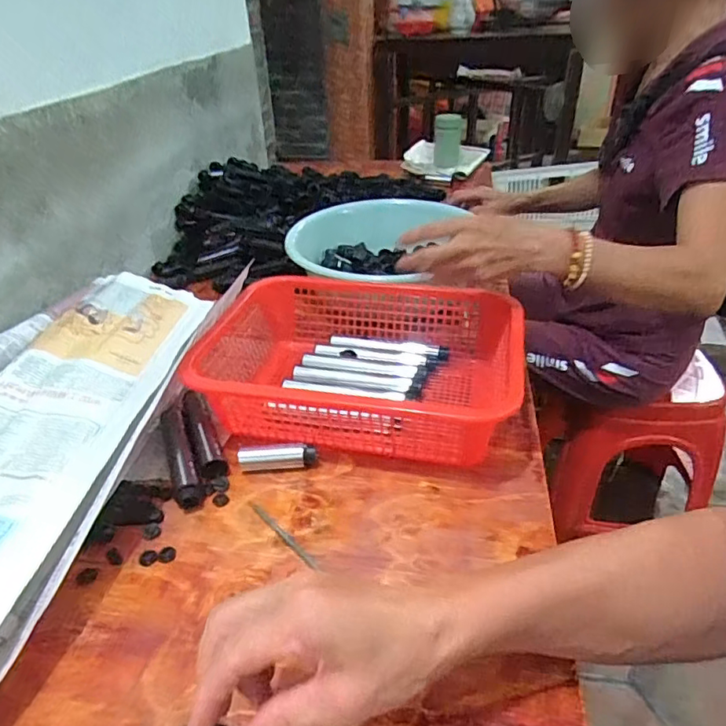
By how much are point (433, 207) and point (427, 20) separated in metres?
1.607

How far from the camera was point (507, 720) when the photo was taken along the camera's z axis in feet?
1.172

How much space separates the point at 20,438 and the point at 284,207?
642 mm

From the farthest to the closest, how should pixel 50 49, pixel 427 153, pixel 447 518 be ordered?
pixel 50 49, pixel 427 153, pixel 447 518

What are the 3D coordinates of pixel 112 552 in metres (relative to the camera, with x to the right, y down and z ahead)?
(-0.213, 0.161, 0.471)

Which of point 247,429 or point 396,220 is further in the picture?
point 396,220

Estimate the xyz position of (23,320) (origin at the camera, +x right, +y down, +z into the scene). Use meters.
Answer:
(-0.403, -0.051, 0.657)

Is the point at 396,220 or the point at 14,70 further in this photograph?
the point at 14,70

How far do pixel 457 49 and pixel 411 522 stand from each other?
251.9 centimetres

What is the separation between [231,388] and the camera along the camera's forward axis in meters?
0.519

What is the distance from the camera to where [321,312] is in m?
0.718

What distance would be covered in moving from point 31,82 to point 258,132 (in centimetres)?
75.1

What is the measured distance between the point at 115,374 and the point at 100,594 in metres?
0.233

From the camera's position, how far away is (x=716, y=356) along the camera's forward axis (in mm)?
1693

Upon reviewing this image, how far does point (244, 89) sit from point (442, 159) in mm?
501

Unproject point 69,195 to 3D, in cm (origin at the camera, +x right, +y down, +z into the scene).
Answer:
(-39.3, -22.5, 74.0)

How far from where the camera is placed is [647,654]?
35.3cm

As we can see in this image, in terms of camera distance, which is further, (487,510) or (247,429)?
(247,429)

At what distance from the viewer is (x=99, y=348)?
61.5 cm

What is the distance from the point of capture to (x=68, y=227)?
74.2 cm

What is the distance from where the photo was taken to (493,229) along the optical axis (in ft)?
1.873

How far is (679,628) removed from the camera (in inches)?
13.70

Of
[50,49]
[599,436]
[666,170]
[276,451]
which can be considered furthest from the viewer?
[50,49]
